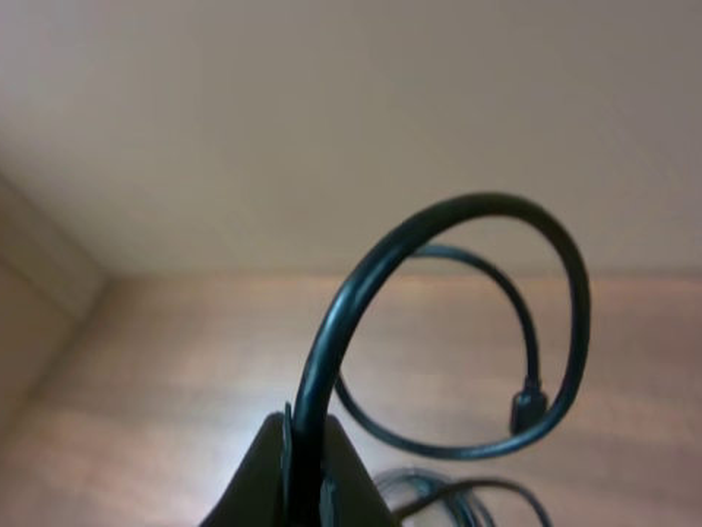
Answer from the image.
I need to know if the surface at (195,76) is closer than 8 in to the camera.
Nope

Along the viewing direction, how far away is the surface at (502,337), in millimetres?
Around 546 mm

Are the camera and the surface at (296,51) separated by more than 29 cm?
Yep

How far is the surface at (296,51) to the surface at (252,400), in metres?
Around 0.420 m

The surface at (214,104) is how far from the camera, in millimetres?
Around 506 mm

